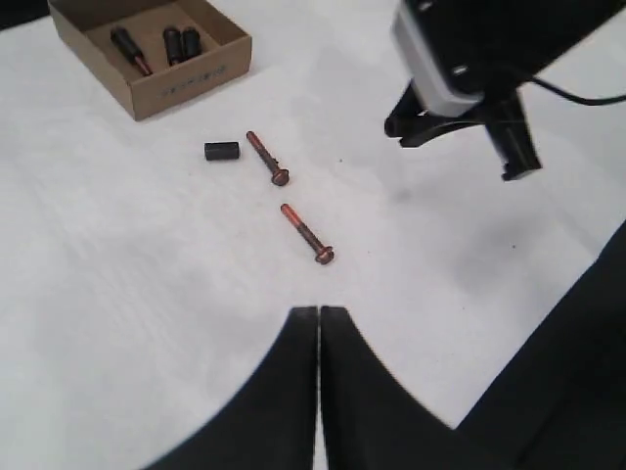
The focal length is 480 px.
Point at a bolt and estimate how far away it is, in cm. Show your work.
Location: (325, 254)
Edge pixels: (285, 215), (331, 261)
Apparent size = sqrt((331 - 285)**2 + (261 - 215)**2) = 65 px
Actual size ~ 6.4 cm
Distance from the camera = focal length * actual size / apparent size = 480 * 6.4 / 65 = 47.3 cm
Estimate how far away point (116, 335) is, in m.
0.378
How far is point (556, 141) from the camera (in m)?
0.598
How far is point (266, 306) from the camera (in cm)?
41.4
